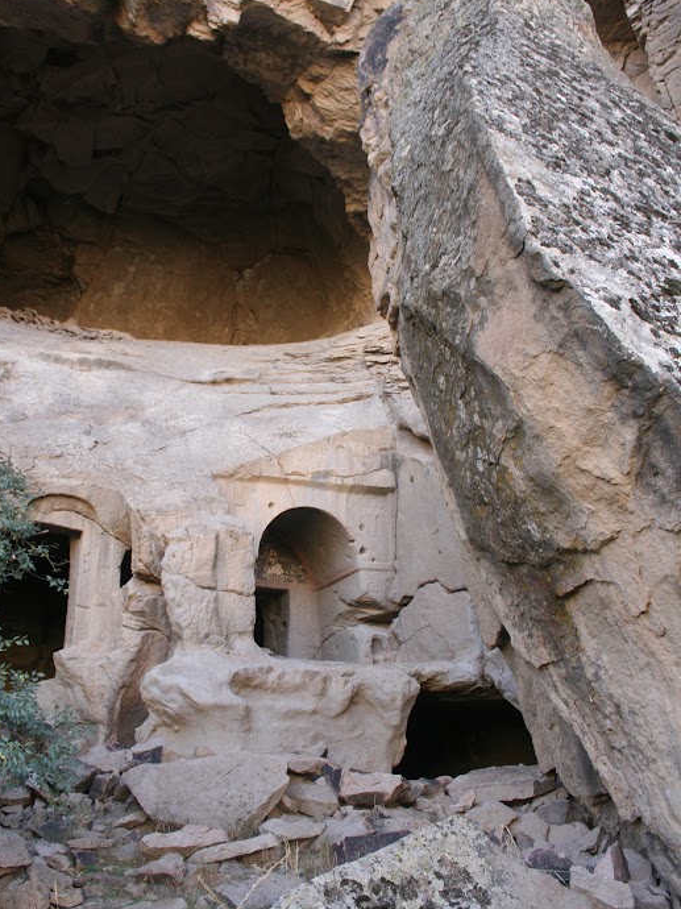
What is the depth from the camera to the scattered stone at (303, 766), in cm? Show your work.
Opposite edges: (287, 762), (322, 767)
Physical span parallel to the image plane ~ 21.0 cm
Span in pixels = sqrt((322 - 287)**2 + (767 - 762)**2) = 35 px
Focal length ~ 970 px
Depth = focal length * physical span / span in pixels = 970 * 21.0 / 35 = 582.0 cm
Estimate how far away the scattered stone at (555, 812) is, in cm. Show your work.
Opposite edges: (535, 812), (571, 812)
Physical span parallel to the image plane ~ 17.8 cm
Span in pixels = 571 - 535 = 36 px
Depth = focal length * physical span / span in pixels = 970 * 17.8 / 36 = 479.6 cm
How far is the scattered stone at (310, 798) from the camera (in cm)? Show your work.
Opposite edges: (281, 799), (338, 799)
Physical span parallel to the image plane ~ 30.7 cm
Span in pixels = 338 - 281 = 57 px
Depth = focal length * physical span / span in pixels = 970 * 30.7 / 57 = 522.4 cm
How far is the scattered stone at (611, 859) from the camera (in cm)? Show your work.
Opposite edges: (614, 841), (614, 880)
Physical span parallel to the image plane ~ 14.6 cm
Span in pixels = 880 - 841 = 39 px
Depth = focal length * physical span / span in pixels = 970 * 14.6 / 39 = 363.1 cm
